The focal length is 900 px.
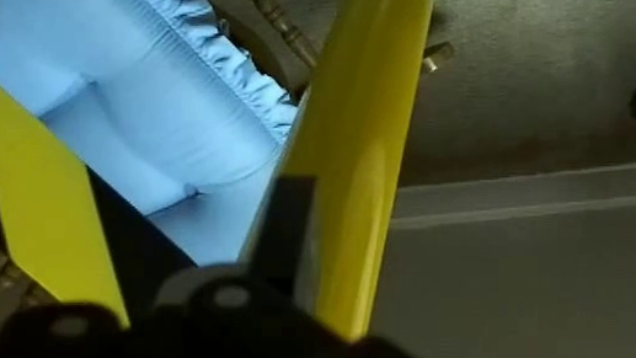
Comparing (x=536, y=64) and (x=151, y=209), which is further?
(x=536, y=64)

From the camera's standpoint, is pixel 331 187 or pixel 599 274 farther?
pixel 599 274

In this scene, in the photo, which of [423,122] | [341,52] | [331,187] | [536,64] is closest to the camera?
[331,187]

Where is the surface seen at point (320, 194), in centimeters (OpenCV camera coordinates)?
(0.2, 0.7, 41.8)

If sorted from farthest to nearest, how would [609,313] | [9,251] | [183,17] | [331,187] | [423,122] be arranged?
[423,122] → [609,313] → [183,17] → [331,187] → [9,251]

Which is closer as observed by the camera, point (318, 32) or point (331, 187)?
point (331, 187)

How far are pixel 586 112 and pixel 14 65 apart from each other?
0.825 meters

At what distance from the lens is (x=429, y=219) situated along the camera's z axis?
1441 mm

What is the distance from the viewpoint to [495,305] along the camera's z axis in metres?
1.277

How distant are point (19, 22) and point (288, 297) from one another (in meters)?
0.794

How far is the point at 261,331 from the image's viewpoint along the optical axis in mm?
110

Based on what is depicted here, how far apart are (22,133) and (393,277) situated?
1138mm

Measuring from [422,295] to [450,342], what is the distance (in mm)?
102

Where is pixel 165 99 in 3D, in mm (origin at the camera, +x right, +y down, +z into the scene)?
(-145, -78, 877)

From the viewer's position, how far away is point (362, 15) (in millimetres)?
576

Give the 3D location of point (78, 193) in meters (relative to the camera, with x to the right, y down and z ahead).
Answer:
(-0.073, 0.004, 0.285)

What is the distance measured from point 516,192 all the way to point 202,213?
2.043ft

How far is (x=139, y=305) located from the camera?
0.282 meters

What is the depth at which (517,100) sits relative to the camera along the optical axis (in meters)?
1.346

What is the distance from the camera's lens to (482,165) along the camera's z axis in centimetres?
143.6

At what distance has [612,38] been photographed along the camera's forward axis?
1250 mm

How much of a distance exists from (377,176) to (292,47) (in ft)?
2.128

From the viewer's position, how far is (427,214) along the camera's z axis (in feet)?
4.748
